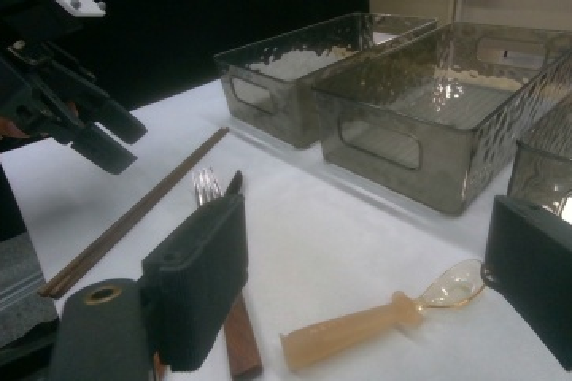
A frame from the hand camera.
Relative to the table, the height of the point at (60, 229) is 0 inches.
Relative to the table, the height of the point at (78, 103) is 3 inches.
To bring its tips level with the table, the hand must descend 5 inches.
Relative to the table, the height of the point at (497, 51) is 2 inches.
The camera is 7 inches above the table.
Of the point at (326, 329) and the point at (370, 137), the point at (370, 137) is higher.
